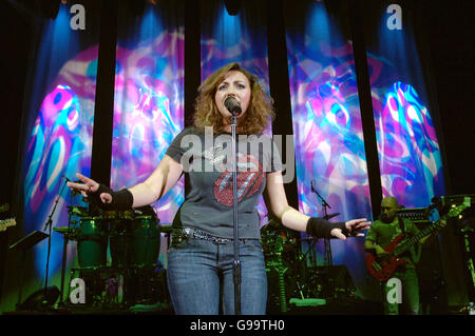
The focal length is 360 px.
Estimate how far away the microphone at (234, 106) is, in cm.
168.2
